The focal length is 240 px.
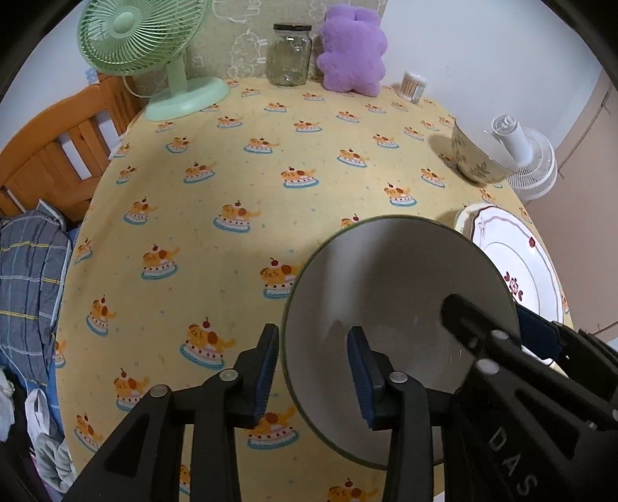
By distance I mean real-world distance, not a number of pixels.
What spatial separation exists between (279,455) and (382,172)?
0.999 feet

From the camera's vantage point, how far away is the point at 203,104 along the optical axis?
30.1 cm

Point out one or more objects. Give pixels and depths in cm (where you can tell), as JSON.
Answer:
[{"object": "green fan", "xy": [147, 43]}, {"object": "small swab container", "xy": [413, 85], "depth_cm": 37.4}, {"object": "purple plush toy", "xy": [352, 54]}, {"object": "floral bowl", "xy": [475, 158], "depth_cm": 24.1}, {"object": "white plate", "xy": [514, 255], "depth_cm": 20.3}, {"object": "grey-white bowl", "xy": [390, 278], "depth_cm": 13.3}]

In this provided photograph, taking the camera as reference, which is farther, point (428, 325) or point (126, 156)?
point (126, 156)

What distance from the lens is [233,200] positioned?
0.715 feet

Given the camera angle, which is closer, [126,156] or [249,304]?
[249,304]

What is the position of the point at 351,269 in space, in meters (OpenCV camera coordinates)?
(0.022, 0.000, 0.128)

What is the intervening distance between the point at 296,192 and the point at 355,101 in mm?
286

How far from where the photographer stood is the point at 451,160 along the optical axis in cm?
31.4

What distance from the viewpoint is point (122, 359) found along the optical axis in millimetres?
139

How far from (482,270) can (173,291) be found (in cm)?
22.0

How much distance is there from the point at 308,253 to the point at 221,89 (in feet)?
1.234

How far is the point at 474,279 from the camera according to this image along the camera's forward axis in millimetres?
113

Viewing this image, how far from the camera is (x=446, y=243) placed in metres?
0.119

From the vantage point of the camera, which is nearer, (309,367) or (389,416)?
(389,416)

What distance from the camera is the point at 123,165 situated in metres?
0.228

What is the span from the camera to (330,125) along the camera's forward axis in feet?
0.989

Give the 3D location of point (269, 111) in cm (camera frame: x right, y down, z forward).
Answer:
(-6.6, -24.7, 30.6)
